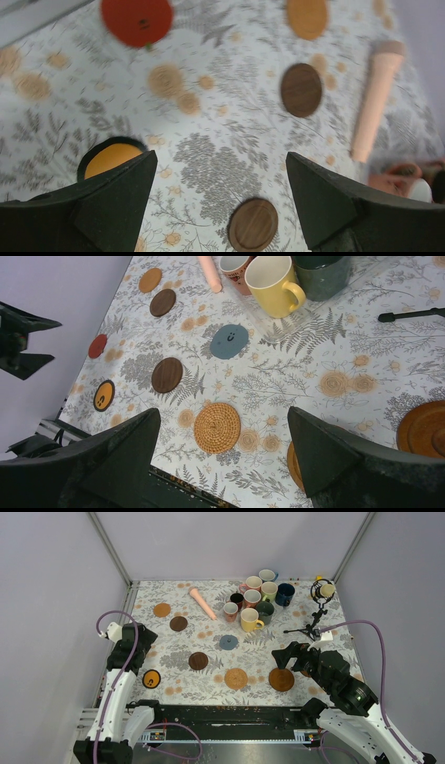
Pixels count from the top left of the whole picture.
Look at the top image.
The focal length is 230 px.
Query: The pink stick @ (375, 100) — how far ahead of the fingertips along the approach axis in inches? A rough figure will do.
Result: 9 inches ahead.
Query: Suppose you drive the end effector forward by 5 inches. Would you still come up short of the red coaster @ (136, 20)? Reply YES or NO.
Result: YES
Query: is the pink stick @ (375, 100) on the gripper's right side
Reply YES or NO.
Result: YES
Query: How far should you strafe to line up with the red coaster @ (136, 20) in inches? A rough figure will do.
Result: For the red coaster @ (136, 20): 4 inches left.
